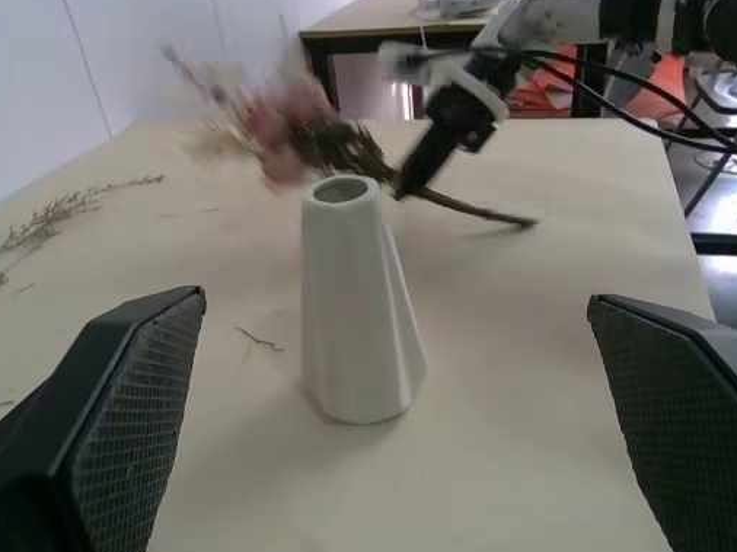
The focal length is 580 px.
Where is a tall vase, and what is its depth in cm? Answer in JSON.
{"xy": [354, 300], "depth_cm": 30.4}
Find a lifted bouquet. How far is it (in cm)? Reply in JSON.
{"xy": [302, 125], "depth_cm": 40.5}
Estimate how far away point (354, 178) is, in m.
0.30
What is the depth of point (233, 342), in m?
0.42
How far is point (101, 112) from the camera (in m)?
0.82
